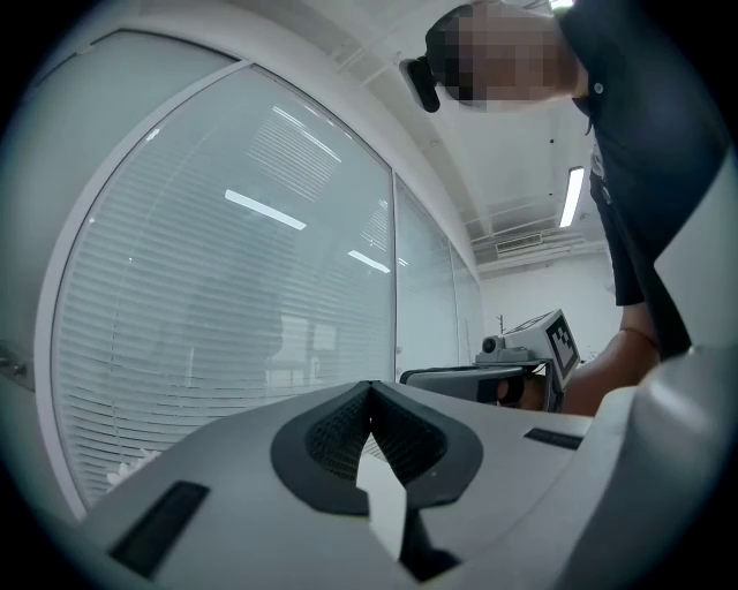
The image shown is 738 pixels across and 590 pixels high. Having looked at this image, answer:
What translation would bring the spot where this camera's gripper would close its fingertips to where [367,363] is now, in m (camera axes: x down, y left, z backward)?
(0.196, 0.015, -0.517)

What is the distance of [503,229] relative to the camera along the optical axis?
256.0cm

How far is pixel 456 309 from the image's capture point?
1.534 metres

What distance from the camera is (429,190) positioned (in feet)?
4.929

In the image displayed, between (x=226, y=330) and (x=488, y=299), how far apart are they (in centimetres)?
355.7

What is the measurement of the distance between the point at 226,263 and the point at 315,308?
0.878ft

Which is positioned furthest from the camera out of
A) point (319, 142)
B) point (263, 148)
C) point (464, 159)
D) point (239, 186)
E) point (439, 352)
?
point (464, 159)

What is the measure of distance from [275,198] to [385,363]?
2.339 ft

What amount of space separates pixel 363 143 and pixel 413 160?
2.610ft

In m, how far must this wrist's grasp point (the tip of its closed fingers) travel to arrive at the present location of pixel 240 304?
0.399

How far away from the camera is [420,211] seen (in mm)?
1226

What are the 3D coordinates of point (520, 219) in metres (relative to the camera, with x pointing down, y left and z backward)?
(-1.318, -2.565, -2.249)

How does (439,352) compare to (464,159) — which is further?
(464,159)

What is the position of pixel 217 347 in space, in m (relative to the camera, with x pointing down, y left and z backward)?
(0.112, 0.337, -0.307)

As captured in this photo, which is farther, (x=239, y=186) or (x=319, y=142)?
(x=319, y=142)

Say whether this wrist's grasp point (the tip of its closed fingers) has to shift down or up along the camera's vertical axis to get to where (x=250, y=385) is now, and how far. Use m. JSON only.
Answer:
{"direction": "down", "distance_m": 0.161}

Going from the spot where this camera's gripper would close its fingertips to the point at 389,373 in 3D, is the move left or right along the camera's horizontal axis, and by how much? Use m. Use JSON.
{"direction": "right", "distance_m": 0.077}

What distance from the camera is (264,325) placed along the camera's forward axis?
39.5cm

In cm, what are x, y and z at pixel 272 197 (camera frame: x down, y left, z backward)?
(-29.4, 28.4, -43.4)

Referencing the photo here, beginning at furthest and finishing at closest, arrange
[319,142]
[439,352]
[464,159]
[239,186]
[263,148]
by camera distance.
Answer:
[464,159], [439,352], [319,142], [263,148], [239,186]

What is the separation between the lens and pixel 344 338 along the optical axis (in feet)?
1.871

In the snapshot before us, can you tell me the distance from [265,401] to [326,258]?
1.493 ft

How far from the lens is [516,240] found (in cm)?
250.3

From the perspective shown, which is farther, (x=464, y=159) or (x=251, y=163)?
(x=464, y=159)

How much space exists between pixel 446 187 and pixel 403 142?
46.31 inches

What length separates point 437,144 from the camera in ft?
5.137

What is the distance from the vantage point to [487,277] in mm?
2953
